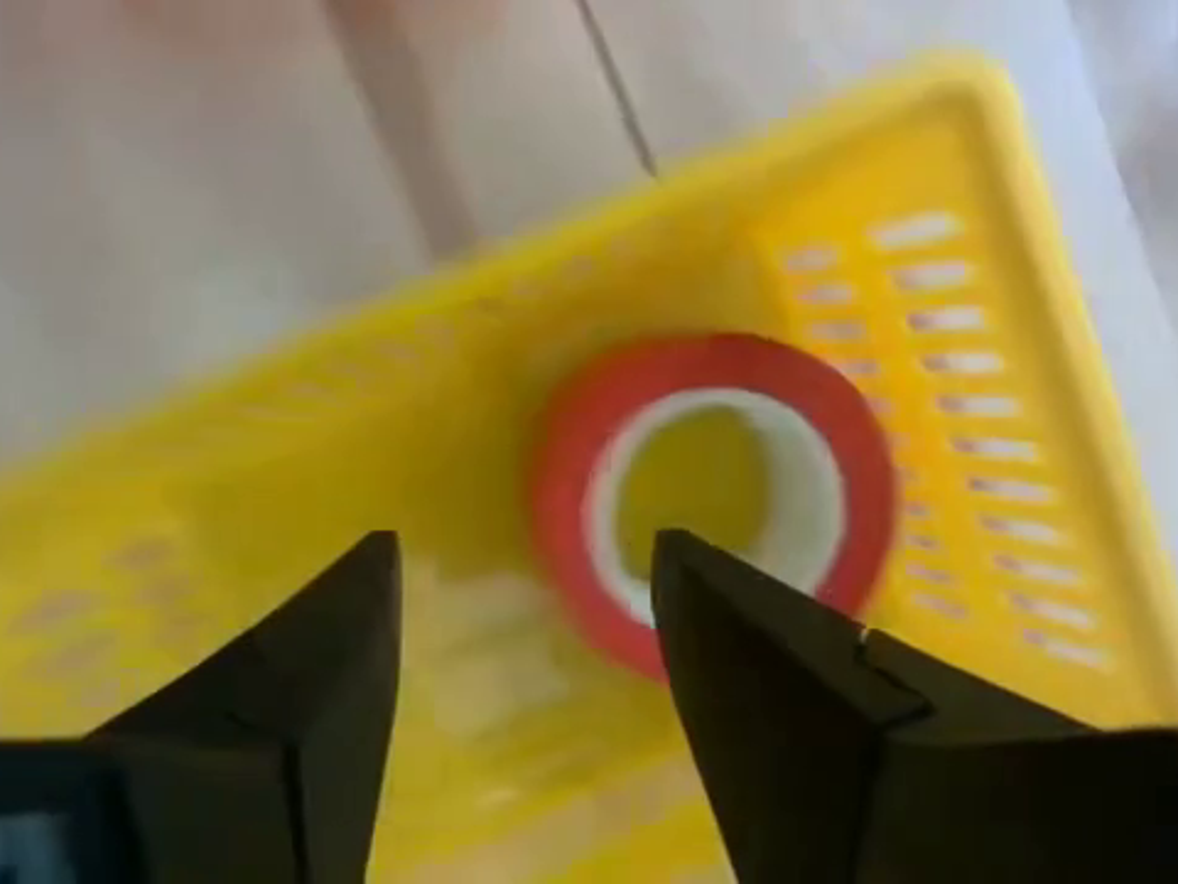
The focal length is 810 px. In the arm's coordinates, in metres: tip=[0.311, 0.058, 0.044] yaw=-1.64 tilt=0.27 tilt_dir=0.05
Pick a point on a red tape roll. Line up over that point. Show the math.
Red tape roll: at (715, 502)
Where the gripper would land: (539, 537)
Error right in the image ≈ 0.034 m
Error up in the image ≈ 0.003 m
Image right, in the arm's axes = (cos(yaw), sin(yaw)) = (cos(-1.64), sin(-1.64)) = (-0.069, -0.998)
Image up, in the arm's axes = (-sin(yaw), cos(yaw)) = (0.998, -0.069)
Move = error right × image right + error up × image up = 0.034 × (-0.069, -0.998) + 0.003 × (0.998, -0.069) = (0.001, -0.034) m
Target = tip + move = (0.311, 0.058) + (0.001, -0.034) = (0.312, 0.024) m
Length of the move = √(0.001² + (-0.034)²) = 0.034 m
Lined up before moving (within 0.02 m)? 0.034 ≥ 0.02, so no
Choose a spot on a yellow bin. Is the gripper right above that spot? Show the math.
Yellow bin: at (965, 271)
Where the gripper would land: (539, 537)
Error right in the image ≈ 0.057 m
Error up in the image ≈ 0.042 m
Image right, in the arm's axes = (cos(yaw), sin(yaw)) = (cos(-1.64), sin(-1.64)) = (-0.069, -0.998)
Image up, in the arm's axes = (-sin(yaw), cos(yaw)) = (0.998, -0.069)
Move = error right × image right + error up × image up = 0.057 × (-0.069, -0.998) + 0.042 × (0.998, -0.069) = (0.038, -0.060) m
Target = tip + move = (0.311, 0.058) + (0.038, -0.060) = (0.349, -0.002) m
Length of the move = √(0.038² + (-0.060)²) = 0.071 m
Lined up (within 0.02 m)? 0.071 ≥ 0.02, so no
